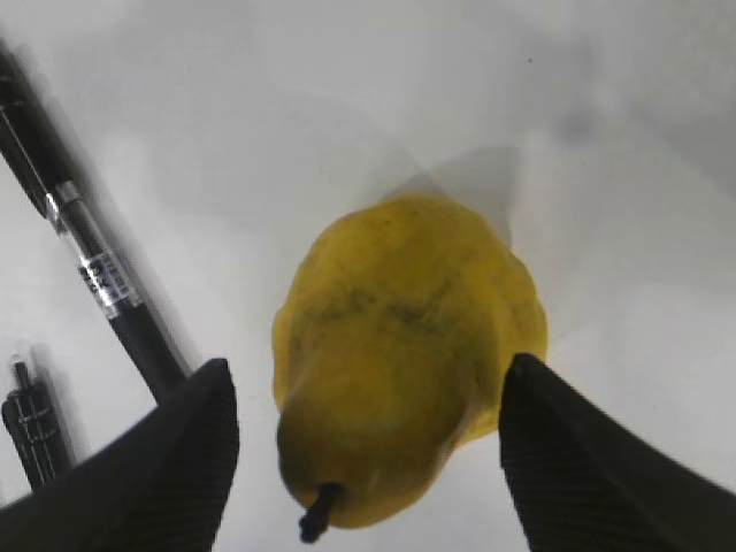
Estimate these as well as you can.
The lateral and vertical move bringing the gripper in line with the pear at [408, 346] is 9 mm right and 9 mm up.
